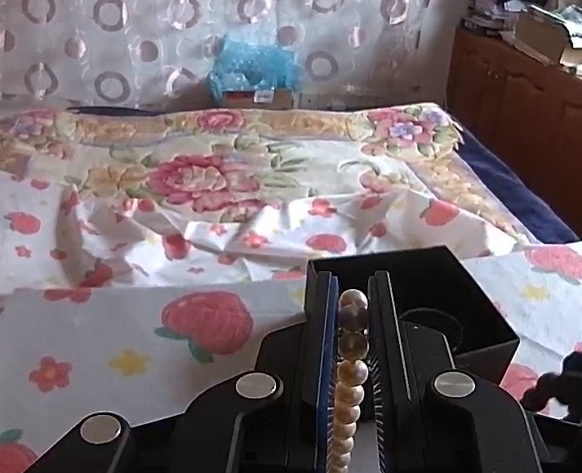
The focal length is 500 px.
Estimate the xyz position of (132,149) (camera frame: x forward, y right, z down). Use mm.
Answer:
(1309, -435, -225)

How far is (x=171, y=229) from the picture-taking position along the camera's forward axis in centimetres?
97.5

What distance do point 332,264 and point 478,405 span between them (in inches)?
13.38

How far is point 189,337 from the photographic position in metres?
0.404

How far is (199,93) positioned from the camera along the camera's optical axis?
2138mm

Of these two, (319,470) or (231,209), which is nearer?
(319,470)

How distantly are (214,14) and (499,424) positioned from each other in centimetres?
216.3

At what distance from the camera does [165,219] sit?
3.225 ft

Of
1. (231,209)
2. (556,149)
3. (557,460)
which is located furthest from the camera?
(556,149)

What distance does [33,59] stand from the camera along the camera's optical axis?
6.122 ft

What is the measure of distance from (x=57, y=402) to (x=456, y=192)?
110.2cm

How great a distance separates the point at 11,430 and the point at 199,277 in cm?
58.5

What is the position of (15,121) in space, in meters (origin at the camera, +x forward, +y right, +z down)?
(1.280, -0.814, -0.300)

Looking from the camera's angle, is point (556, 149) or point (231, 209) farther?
point (556, 149)

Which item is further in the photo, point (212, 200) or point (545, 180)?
point (545, 180)

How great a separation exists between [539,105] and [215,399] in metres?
2.002

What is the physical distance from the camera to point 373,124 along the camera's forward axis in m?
1.518

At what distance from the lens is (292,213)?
107.9 cm

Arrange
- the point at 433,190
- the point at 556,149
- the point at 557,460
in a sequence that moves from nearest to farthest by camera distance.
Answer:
1. the point at 557,460
2. the point at 433,190
3. the point at 556,149

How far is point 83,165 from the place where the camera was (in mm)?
1197

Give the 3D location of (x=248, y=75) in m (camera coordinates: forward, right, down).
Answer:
(2.067, -0.191, -0.679)

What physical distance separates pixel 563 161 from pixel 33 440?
6.055 ft

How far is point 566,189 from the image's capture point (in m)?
1.653
